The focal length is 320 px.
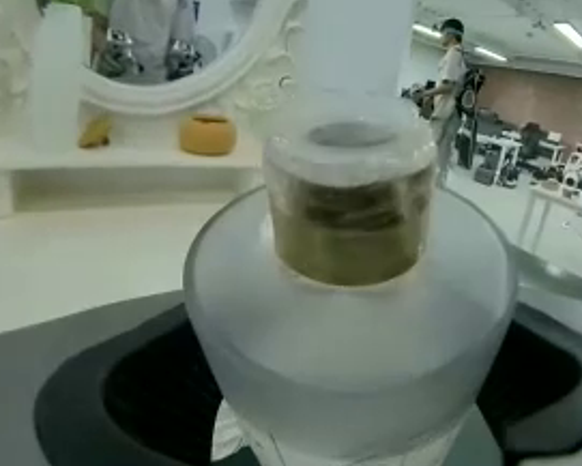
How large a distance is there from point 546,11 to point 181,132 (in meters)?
4.953

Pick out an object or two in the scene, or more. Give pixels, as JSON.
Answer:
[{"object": "small frosted bottle", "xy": [351, 318]}]

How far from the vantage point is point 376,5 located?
67.1 cm

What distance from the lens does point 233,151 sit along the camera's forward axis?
0.582 metres

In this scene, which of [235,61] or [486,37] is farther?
[486,37]

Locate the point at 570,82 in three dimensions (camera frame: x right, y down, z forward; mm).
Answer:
(4764, -2262, 3860)

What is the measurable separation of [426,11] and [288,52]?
4.442 metres

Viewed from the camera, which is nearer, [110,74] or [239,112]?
[110,74]

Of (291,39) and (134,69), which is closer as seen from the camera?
(134,69)

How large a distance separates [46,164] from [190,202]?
0.783 feet

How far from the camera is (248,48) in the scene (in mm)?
548

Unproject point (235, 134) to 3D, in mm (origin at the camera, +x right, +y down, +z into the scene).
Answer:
(-102, -169, 555)

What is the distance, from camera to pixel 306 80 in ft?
2.251

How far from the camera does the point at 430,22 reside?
3599 mm

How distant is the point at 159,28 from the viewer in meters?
0.508

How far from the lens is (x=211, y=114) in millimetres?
581

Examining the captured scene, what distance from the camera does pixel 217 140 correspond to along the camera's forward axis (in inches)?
20.81

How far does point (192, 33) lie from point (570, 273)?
3093 millimetres
